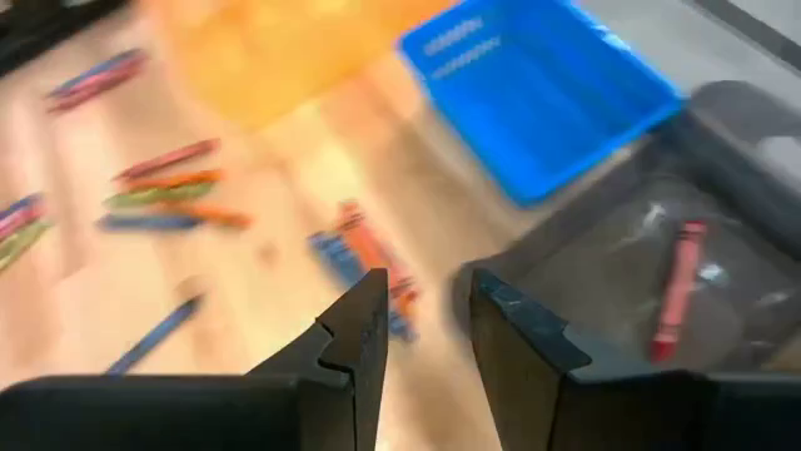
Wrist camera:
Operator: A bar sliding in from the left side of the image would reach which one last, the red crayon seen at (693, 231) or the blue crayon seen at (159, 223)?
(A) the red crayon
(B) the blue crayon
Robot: A
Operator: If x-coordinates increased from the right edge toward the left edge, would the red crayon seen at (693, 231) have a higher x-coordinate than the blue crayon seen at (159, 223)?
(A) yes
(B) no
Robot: B
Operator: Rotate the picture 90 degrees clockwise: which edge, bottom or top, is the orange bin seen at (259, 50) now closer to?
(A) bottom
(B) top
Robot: B
